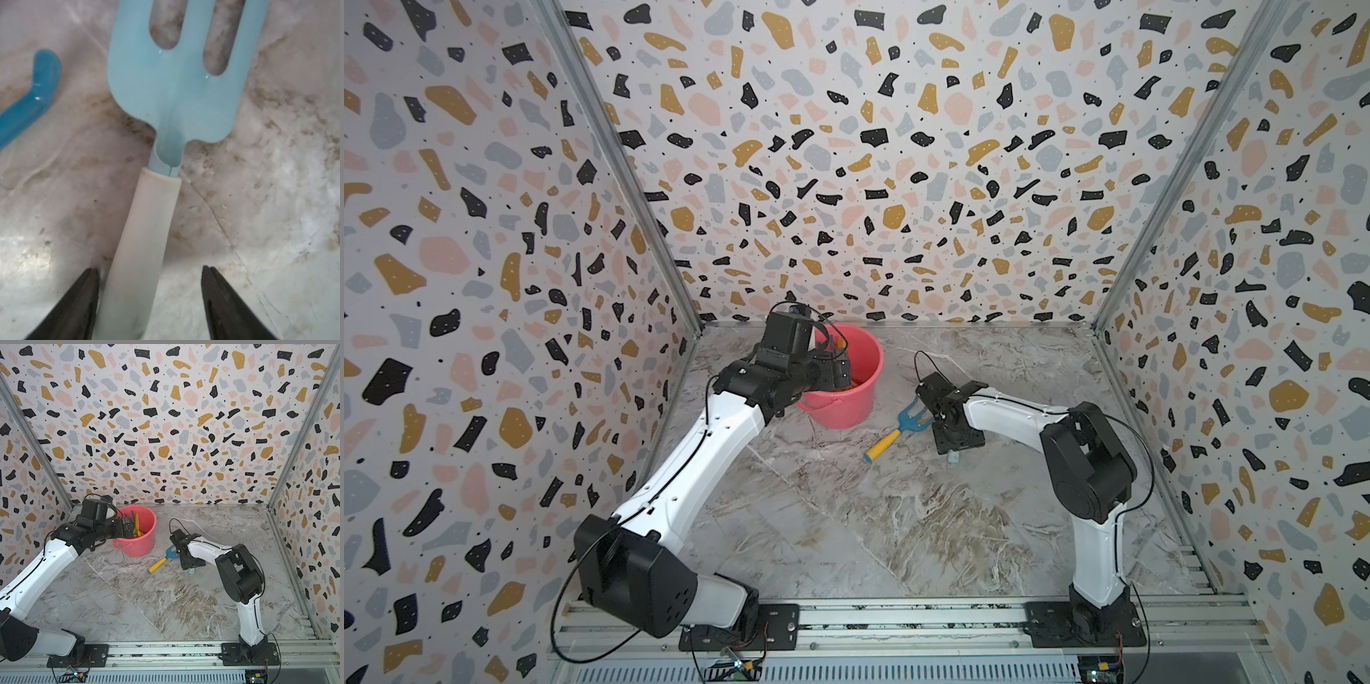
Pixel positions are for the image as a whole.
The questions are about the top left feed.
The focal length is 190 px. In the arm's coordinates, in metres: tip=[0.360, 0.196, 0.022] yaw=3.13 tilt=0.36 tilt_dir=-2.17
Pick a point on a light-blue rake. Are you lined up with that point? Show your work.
Light-blue rake: at (178, 88)
Where the gripper would land: (149, 266)
Error right in the picture ≈ 0.010 m
Error up in the picture ≈ 0.084 m
Picture right, in the arm's axes = (cos(yaw), sin(yaw)) = (cos(3.13), sin(3.13)) = (-1.000, 0.012)
Picture up, in the arm's axes = (-sin(yaw), cos(yaw)) = (-0.012, -1.000)
Move = error right × picture right + error up × picture up = 0.010 × (-1.000, 0.012) + 0.084 × (-0.012, -1.000) = (-0.011, -0.084) m
Target = tip + move = (0.360, 0.196) + (-0.011, -0.084) = (0.349, 0.112) m
Distance to move = √((-0.011)² + (-0.084)²) = 0.085 m
Lined up (within 0.02 m)? 0.085 ≥ 0.02, so no
